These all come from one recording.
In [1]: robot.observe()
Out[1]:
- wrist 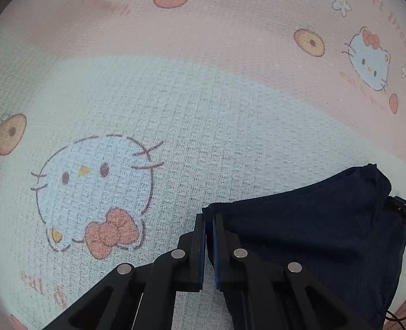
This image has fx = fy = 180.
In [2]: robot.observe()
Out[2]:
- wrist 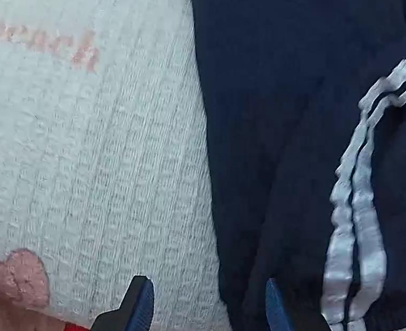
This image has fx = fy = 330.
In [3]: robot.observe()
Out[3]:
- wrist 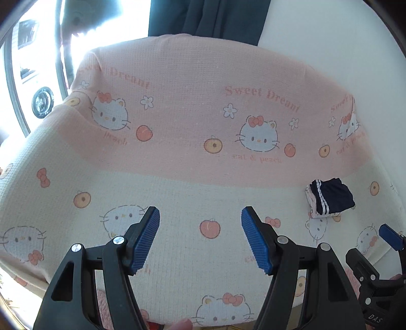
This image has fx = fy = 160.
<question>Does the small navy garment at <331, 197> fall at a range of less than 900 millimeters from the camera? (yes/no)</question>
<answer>yes</answer>
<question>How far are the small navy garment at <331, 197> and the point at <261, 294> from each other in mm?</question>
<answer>Measured in 3D, the distance from the small navy garment at <331, 197> to the point at <261, 294> is 406 millimeters.</answer>
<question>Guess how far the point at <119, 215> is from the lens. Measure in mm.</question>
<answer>Relative to the camera, the point at <119, 215> sits at a depth of 381 millimeters.</answer>
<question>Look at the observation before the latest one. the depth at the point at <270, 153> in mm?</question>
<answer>Relative to the camera, the point at <270, 153> sits at a depth of 156 millimeters.</answer>
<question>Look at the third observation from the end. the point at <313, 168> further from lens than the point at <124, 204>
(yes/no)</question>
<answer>yes</answer>
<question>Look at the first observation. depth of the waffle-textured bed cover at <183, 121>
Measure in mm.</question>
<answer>The scene depth at the waffle-textured bed cover at <183, 121> is 184 millimeters.</answer>
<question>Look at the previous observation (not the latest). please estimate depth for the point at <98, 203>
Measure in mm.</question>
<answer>Looking through the camera, the point at <98, 203> is about 149 millimeters away.</answer>
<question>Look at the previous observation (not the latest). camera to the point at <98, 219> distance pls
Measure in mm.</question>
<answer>Along the camera's viewing axis, the point at <98, 219> is 148 millimeters out.</answer>
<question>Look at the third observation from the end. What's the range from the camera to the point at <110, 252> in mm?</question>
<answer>From where the picture was taken, the point at <110, 252> is about 134 millimeters away.</answer>
